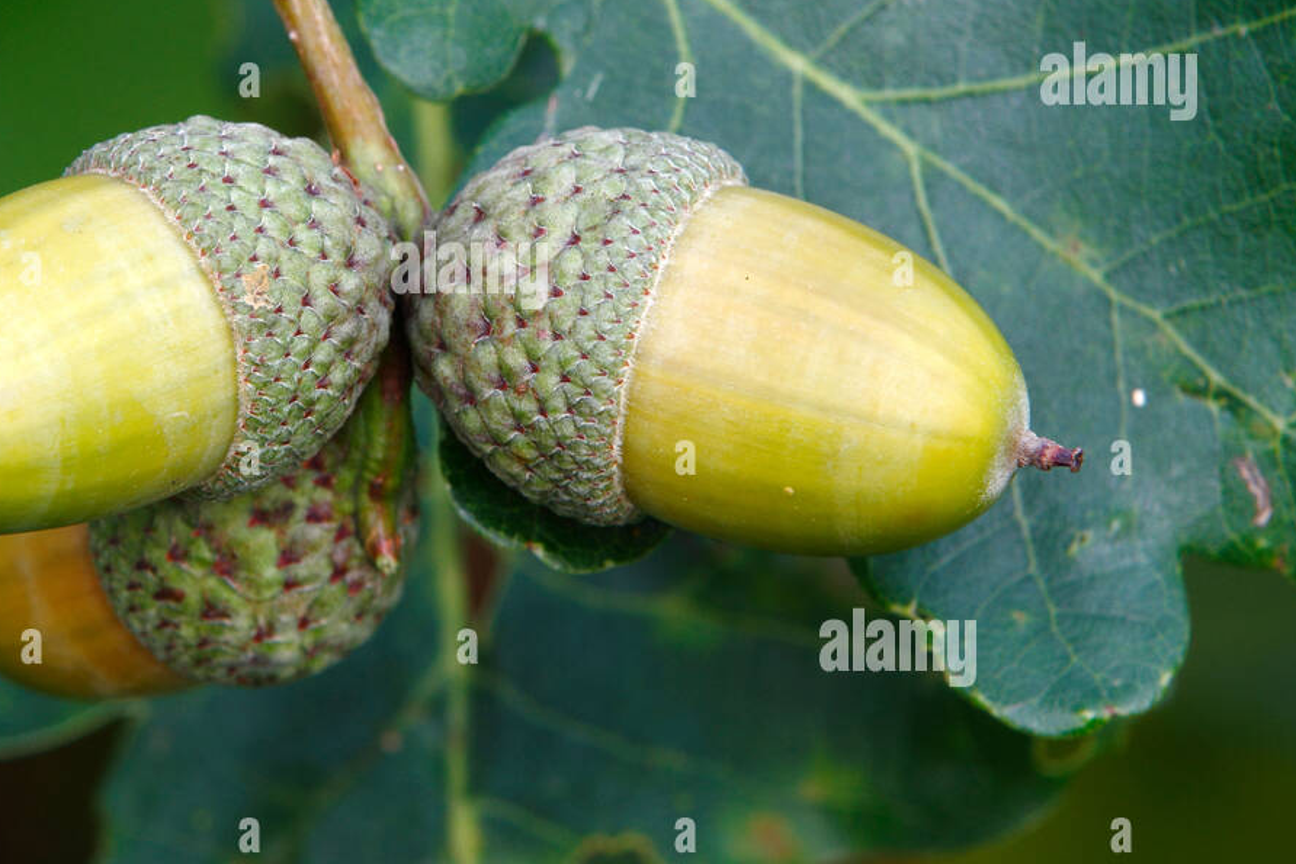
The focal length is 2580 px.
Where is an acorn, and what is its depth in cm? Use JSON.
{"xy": [715, 355], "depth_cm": 11.9}
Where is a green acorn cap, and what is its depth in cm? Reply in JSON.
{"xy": [583, 311], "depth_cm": 12.0}
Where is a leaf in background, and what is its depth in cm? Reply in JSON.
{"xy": [565, 750], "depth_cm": 16.7}
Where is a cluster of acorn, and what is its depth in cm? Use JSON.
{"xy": [297, 391], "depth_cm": 12.2}
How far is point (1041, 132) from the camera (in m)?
0.133
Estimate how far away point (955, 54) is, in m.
0.135
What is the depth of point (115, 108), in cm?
21.4
